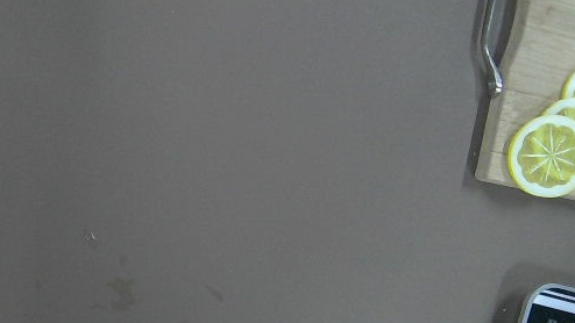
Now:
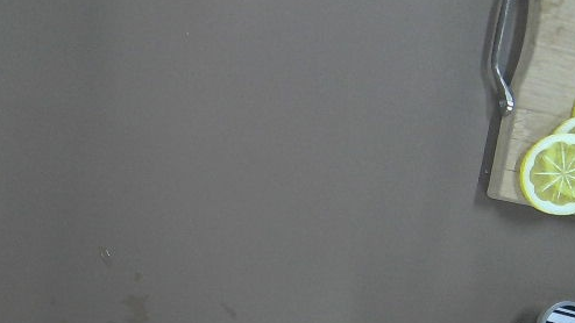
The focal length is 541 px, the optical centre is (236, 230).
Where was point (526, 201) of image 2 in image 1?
[514, 183]
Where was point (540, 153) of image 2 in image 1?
[528, 135]
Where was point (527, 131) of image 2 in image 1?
[516, 113]
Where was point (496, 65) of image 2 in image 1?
[485, 46]
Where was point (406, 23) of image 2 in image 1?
[396, 3]
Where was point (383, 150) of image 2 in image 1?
[371, 132]
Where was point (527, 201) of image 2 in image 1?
[515, 183]
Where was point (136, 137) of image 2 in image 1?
[121, 118]
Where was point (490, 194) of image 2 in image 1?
[478, 176]
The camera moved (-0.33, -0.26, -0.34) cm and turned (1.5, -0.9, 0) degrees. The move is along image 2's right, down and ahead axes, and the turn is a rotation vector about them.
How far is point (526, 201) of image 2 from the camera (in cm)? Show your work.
Match in image 1: (514, 183)
Lens distortion: small
Without the rotation = (514, 183) rotated by (-1.5, 0.9, 0) degrees = (524, 197)
Parallax in y = 197 - 201 = -4 px, too small to triangulate
Depth by eye ≈ 38.3 cm
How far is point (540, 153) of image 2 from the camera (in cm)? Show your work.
Match in image 1: (528, 135)
Lens distortion: small
Without the rotation = (528, 135) rotated by (-1.5, 0.9, 0) degrees = (538, 149)
Parallax in y = 149 - 153 = -4 px, too small to triangulate
Depth by eye ≈ 37.5 cm
